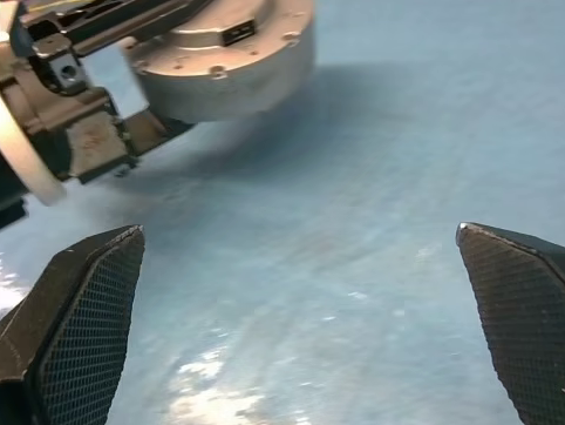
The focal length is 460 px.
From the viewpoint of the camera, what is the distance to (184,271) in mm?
208

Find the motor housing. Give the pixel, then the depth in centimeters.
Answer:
(230,34), 18.6 centimeters

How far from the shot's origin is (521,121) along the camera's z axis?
0.196 meters

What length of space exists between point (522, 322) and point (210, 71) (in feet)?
0.470

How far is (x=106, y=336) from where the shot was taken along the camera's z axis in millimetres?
77

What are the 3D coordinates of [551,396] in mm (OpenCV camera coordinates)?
(41, 28, 75)

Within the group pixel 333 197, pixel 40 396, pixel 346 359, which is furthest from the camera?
pixel 333 197

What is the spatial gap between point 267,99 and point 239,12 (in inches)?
1.53

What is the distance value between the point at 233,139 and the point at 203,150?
0.063 ft

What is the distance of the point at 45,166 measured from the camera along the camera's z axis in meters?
0.169

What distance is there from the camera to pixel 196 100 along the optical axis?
0.193m

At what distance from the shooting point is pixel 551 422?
75 mm

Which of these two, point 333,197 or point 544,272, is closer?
point 544,272

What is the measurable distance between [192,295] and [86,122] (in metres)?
0.084

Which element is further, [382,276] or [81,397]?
[382,276]

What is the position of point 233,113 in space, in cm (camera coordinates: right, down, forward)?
(-2.1, -4.3, 19.6)

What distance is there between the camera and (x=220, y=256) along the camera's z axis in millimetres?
208

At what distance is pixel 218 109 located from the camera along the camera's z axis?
0.634 feet
